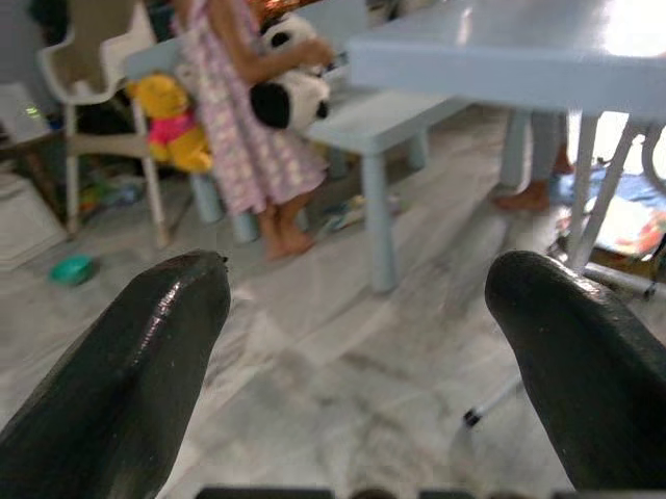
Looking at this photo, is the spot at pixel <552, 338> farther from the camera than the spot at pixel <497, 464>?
Nope.
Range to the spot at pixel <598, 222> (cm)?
74.6 centimeters.
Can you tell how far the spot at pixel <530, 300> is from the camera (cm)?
8.7 centimeters.
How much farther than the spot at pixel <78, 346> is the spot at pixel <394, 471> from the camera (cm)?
76.9 centimeters.
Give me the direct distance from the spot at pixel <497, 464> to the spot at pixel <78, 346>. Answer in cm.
92.5 centimeters.
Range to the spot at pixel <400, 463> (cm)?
84.4 centimeters.
